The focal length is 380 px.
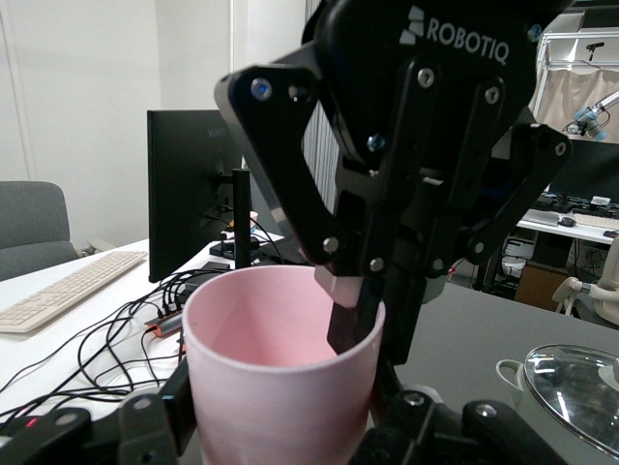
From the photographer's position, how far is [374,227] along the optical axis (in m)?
0.115

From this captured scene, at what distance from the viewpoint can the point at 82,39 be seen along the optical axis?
6.473 feet

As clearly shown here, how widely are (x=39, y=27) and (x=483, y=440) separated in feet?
8.022

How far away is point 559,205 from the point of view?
217.4 cm

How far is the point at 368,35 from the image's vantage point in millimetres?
99

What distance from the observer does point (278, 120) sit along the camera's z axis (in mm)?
99

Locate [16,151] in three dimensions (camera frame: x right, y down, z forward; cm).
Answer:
(-146.6, -42.0, 184.2)

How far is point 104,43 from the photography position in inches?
81.35

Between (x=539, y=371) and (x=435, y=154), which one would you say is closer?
(x=435, y=154)

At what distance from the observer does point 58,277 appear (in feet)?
3.331

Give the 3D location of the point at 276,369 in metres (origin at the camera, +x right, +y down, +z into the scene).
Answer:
(-0.009, 0.034, 0.095)

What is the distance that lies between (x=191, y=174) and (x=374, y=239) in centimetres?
73.2

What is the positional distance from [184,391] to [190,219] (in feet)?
2.361

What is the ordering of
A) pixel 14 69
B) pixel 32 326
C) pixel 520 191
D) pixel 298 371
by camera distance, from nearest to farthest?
pixel 298 371 < pixel 520 191 < pixel 32 326 < pixel 14 69

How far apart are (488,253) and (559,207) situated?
96.49 inches

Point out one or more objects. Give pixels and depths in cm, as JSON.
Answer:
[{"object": "cup", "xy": [281, 387], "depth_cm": 9.6}]

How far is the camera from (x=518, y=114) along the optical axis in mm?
125

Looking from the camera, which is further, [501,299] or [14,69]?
[14,69]
